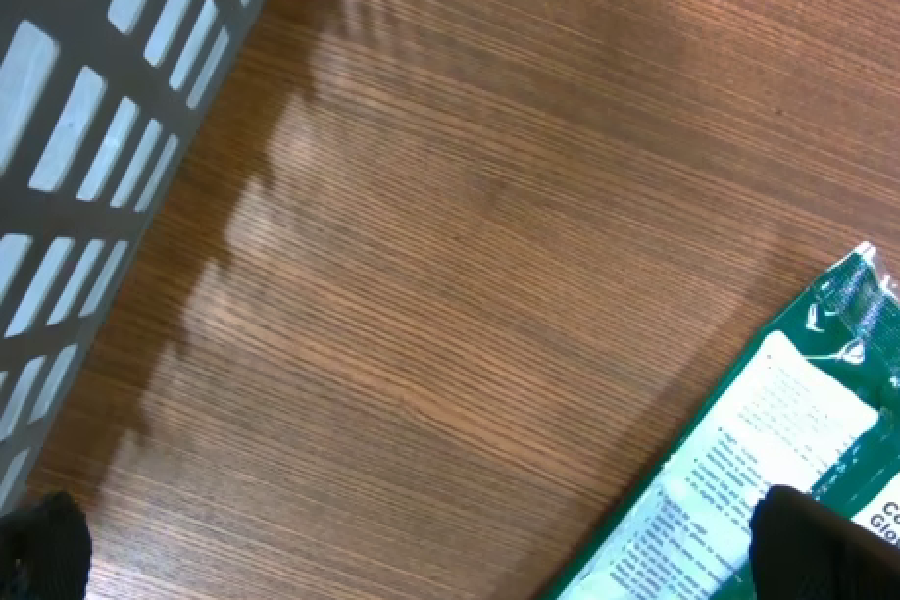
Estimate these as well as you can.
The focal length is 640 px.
Question: Distance, please: fingertips to the grey slatted basket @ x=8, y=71. [meters] Round it.
Answer: 0.10 meters

Question: Quick check: fingertips to the wipes packet, along the approach axis, how far? [meters] Round it.
Answer: 0.13 meters

Question: How far do the fingertips need to slide left or right to match up with the wipes packet? [meters] Round it.
Answer: right 0.17 meters

